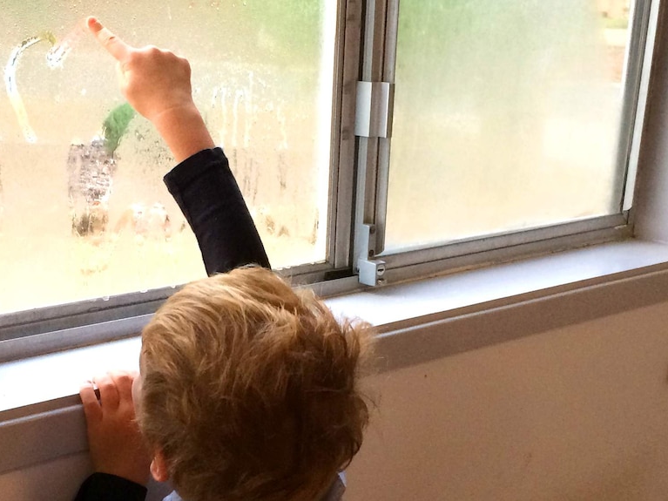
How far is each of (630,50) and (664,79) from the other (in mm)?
90

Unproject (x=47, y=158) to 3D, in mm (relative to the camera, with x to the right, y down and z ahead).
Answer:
(-348, -112, 969)

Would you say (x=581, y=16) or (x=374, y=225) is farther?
(x=581, y=16)

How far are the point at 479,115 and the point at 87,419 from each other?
2.87ft

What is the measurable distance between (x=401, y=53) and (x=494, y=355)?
50 cm

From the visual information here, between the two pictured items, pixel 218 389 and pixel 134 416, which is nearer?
pixel 218 389

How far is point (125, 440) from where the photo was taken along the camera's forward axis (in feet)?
2.84

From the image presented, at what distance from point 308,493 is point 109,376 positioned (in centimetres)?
27

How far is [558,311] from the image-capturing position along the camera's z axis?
1.34m

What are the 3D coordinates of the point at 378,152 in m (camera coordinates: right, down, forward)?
(0.07, -0.15, 1.25)

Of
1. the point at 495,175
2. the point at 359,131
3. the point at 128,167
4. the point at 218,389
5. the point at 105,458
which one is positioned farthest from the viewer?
the point at 495,175

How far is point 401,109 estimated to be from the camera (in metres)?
1.29

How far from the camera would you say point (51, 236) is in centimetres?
100

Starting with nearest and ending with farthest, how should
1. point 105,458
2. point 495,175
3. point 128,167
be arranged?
point 105,458 → point 128,167 → point 495,175

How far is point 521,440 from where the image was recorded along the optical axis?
138cm

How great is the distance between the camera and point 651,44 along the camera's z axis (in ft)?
5.27

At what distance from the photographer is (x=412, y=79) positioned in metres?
1.29

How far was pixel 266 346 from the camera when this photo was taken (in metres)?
0.70

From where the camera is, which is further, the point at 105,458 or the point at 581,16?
the point at 581,16

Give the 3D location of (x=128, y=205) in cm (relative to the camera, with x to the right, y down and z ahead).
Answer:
(-27, -6, 106)

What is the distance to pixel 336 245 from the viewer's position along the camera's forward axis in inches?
50.1

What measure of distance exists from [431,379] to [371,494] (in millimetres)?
190

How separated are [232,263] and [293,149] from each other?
32cm
